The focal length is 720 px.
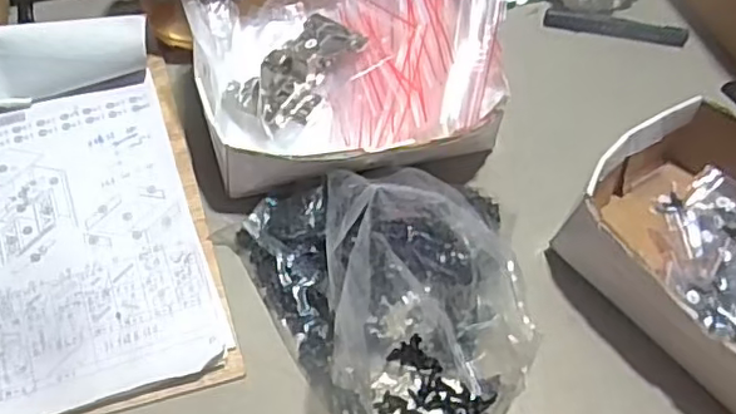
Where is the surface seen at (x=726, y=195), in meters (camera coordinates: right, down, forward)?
(0.287, -0.009, 0.613)

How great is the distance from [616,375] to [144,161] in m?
0.393

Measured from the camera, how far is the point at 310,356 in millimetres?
506

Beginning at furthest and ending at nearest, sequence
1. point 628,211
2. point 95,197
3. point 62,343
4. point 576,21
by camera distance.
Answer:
point 576,21 > point 628,211 > point 95,197 > point 62,343

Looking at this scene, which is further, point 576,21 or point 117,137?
point 576,21

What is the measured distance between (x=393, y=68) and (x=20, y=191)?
31.4 cm

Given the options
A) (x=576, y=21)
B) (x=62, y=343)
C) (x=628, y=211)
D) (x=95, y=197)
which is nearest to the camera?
(x=62, y=343)

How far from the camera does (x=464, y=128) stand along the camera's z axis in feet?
1.836

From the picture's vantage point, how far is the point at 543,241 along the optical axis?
1.900 feet

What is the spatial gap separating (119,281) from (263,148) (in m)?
0.160

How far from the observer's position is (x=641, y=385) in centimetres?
52.7

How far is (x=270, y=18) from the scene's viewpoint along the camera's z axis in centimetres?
64.3

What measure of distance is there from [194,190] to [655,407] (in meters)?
0.374

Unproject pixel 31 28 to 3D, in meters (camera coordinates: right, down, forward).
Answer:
(-0.282, -0.150, 0.581)

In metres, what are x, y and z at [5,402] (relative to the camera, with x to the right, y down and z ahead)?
(-0.243, 0.131, 0.459)

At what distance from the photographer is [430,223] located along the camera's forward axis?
1.524 feet

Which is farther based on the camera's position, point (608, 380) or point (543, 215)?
point (543, 215)

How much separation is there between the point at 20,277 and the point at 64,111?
0.157 meters

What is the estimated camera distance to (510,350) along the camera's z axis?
525mm

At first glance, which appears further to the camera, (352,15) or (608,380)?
(352,15)

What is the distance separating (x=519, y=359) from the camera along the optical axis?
523 mm

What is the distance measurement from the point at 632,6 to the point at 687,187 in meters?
0.231

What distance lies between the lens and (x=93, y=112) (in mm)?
593
